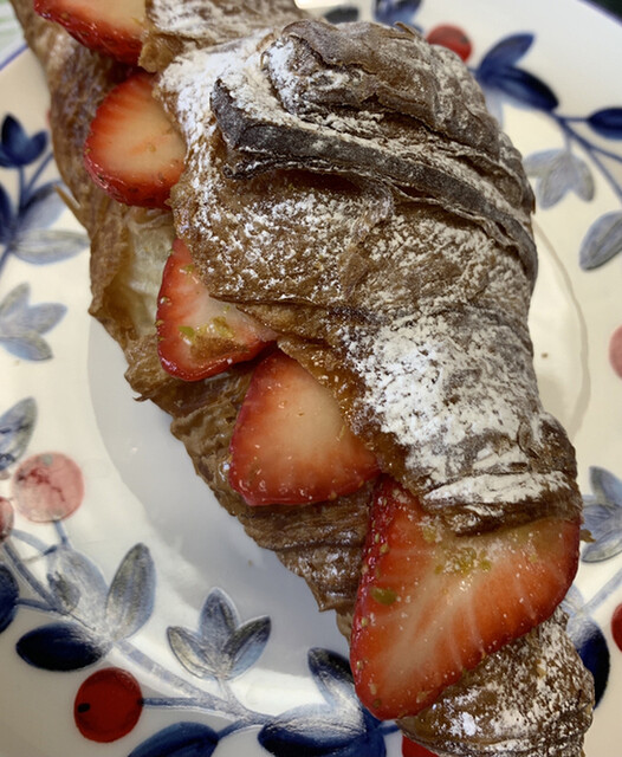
range to the sliced strawberry @ (446,597):
0.157 m.
d_depth(the spot at (154,479), the spot at (339,481)):
0.040 m.
camera depth of the spot at (287,97):
0.164 m.
the spot at (349,181) z-depth:
0.165 m.
3D distance between the spot at (349,181) and the sliced strawberry @ (446,597):
0.066 m.
